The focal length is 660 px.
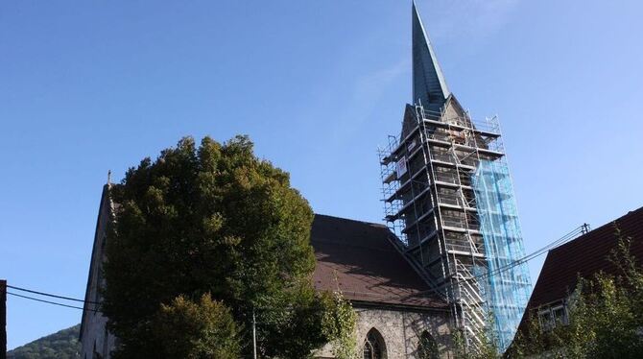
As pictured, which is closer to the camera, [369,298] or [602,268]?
[602,268]

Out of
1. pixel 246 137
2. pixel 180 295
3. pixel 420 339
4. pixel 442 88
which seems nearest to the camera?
pixel 180 295

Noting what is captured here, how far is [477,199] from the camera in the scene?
1412 inches

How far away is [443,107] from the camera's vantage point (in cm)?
3994

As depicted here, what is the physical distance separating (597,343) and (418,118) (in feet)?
88.1

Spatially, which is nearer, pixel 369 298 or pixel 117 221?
pixel 117 221

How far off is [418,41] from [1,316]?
31.5 metres

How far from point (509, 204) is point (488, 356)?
23396 mm

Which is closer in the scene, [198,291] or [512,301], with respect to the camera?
[198,291]

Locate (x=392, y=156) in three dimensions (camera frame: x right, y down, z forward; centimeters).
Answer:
(438, -140, 4069)

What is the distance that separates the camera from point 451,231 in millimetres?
34406

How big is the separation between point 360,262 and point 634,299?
20089 mm

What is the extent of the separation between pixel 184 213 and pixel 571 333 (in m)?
11.8

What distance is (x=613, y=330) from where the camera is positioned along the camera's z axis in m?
12.4

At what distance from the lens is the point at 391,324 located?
28.7 m

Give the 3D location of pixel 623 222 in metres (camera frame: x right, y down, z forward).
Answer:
(10.67, 1.51, 23.19)

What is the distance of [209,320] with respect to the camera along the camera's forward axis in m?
17.8

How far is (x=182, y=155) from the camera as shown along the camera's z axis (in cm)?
2169

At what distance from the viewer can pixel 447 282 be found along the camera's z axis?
31953mm

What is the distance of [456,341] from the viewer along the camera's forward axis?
1620 cm

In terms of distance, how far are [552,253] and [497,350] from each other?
12.0 meters

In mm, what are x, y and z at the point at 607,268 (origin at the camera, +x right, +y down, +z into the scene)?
(9769, 3027, 22359)

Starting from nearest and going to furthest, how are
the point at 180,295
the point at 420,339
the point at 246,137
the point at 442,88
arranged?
the point at 180,295
the point at 246,137
the point at 420,339
the point at 442,88
